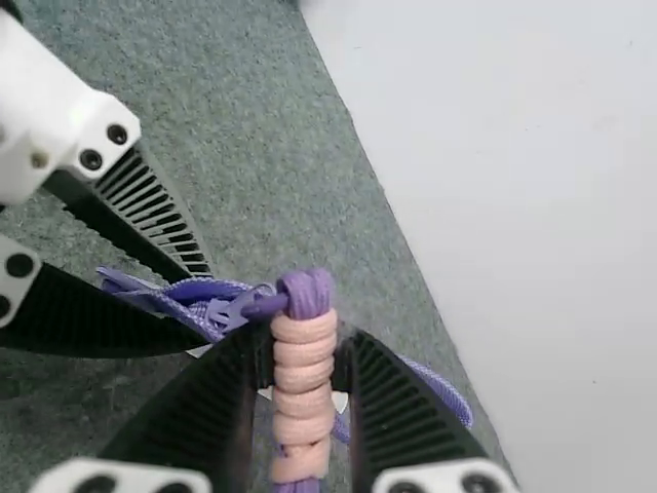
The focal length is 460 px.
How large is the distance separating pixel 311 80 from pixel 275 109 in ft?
0.323

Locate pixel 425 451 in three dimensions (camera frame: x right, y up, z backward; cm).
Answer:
(1.5, -3.5, -8.0)

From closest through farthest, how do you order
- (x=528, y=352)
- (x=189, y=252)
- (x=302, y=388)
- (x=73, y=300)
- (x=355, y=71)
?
(x=302, y=388)
(x=73, y=300)
(x=189, y=252)
(x=528, y=352)
(x=355, y=71)

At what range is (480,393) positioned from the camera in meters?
0.554

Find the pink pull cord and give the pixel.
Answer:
[300, 359]

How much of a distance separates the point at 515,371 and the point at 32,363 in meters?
0.463

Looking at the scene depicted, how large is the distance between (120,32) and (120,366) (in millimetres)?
284

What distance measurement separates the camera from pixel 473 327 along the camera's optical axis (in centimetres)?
54.7

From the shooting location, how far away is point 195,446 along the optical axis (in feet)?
0.261

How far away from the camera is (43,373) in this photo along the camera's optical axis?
261mm

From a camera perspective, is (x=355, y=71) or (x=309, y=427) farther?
(x=355, y=71)

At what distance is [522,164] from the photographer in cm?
48.5

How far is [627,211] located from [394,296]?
0.241 meters

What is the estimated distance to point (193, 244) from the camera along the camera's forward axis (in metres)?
0.171

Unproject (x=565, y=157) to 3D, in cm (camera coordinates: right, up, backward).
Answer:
(22.3, 8.8, -45.8)

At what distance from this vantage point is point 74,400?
267 millimetres

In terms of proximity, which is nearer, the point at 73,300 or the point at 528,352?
the point at 73,300

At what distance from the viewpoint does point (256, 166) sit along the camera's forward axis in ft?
1.464
